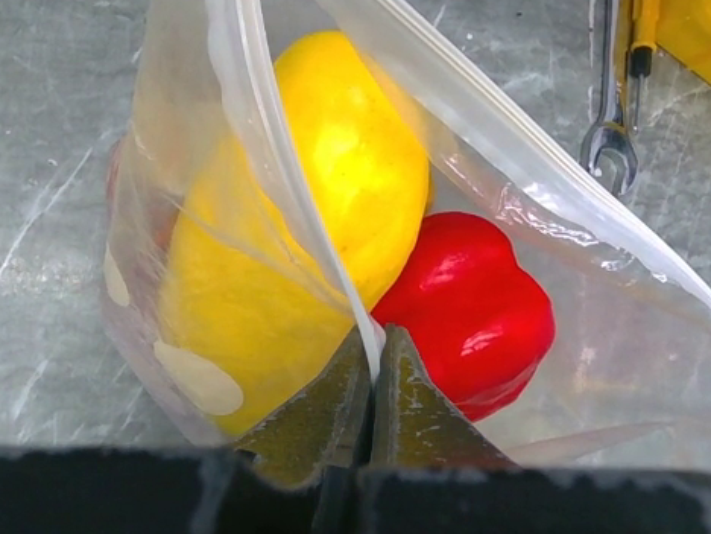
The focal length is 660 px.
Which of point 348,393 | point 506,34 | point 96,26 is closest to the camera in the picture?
point 348,393

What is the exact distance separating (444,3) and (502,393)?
0.903ft

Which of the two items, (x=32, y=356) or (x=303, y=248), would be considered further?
(x=32, y=356)

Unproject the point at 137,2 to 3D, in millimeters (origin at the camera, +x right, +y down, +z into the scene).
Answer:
(-107, -131, 332)

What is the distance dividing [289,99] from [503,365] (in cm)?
10.6

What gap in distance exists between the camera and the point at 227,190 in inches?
6.63

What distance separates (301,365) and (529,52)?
0.329 metres

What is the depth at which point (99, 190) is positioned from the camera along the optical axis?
0.317 meters

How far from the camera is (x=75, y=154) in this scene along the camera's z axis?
31.5cm

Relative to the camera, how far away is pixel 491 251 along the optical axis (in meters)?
0.213

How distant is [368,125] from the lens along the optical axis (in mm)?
168

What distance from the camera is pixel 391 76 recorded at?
160mm

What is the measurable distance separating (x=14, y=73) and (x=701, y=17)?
0.412 metres

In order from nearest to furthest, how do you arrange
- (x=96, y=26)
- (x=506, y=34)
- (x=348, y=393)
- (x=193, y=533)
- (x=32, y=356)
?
(x=193, y=533) < (x=348, y=393) < (x=32, y=356) < (x=96, y=26) < (x=506, y=34)

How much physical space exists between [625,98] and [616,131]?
0.031 meters

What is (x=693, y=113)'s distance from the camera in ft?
1.584

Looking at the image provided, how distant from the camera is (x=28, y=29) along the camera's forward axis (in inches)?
12.30

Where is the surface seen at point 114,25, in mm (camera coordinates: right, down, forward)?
(-116, -118, 327)

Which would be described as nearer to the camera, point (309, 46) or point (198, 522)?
point (198, 522)

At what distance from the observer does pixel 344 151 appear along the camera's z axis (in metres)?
0.166

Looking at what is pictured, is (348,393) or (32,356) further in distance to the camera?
(32,356)

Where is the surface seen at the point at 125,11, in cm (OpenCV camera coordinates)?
(-11.2, -12.5, 33.0)
